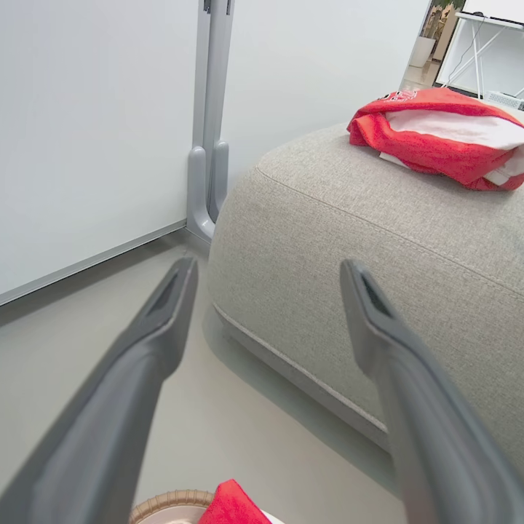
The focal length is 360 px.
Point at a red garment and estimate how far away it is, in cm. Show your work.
Position in the image: (453, 137)
Edge pixels: (432, 172), (460, 94)
Span in pixels = √((460 - 432)² + (172 - 94)²) = 83 px
Physical span ≈ 9.2 cm
Depth = focal length · physical span / span in pixels = 360 · 9.2 / 83 = 39.9 cm
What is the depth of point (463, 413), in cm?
6.2
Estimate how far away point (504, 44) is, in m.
3.28
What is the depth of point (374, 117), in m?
0.45
